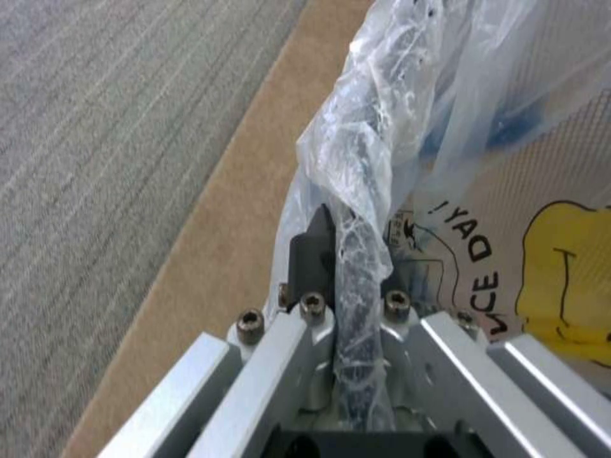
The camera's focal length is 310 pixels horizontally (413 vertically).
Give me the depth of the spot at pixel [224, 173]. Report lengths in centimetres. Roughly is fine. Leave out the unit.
59
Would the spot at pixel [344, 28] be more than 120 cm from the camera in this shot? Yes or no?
no
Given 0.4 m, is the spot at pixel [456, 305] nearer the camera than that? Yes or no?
yes
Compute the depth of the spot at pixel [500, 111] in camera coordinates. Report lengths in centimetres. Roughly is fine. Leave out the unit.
19
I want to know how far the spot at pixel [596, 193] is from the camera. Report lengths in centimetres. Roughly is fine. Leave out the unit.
18
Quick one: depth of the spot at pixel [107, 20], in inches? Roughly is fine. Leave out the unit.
27
